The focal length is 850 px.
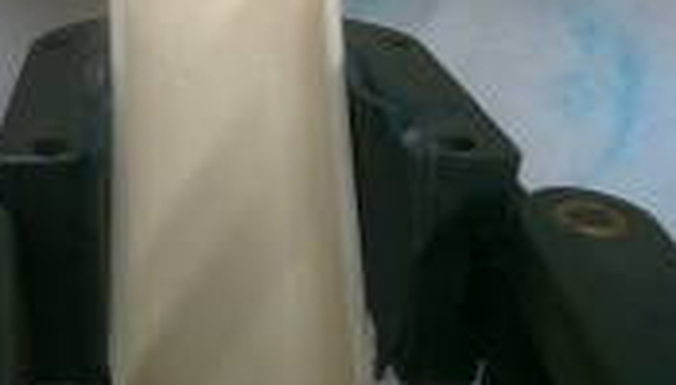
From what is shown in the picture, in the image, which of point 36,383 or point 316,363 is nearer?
point 36,383

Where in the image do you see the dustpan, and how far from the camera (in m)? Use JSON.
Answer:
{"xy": [235, 324], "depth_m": 0.100}

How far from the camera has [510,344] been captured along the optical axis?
0.080m

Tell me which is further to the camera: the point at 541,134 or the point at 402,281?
the point at 541,134

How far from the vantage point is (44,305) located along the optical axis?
7.6 cm

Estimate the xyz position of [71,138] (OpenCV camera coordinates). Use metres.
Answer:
(-0.025, -0.005, 0.075)

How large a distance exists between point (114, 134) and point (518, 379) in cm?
4.7

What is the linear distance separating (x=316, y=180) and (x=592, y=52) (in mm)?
47

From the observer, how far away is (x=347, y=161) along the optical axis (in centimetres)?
9.4

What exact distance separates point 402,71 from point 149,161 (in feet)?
0.102

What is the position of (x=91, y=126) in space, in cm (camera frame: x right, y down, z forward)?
(-2.4, -0.6, 7.8)

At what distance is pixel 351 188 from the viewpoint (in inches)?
3.70

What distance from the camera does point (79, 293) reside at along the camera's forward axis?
76 millimetres

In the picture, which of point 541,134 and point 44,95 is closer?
point 44,95

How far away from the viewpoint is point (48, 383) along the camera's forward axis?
0.079 metres

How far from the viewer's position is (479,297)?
8.3 centimetres

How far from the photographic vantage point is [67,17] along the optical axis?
0.351 feet

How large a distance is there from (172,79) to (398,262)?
36 mm
